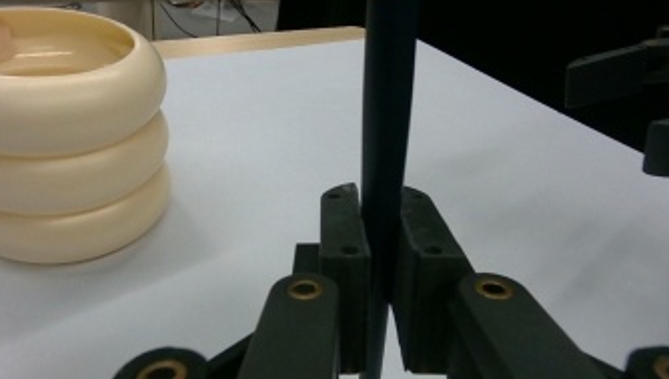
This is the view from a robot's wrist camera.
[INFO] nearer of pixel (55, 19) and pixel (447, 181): pixel (55, 19)
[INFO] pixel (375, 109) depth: 0.079m
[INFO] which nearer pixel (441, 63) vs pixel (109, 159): pixel (109, 159)
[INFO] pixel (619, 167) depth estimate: 0.430m
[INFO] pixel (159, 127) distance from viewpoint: 0.221m
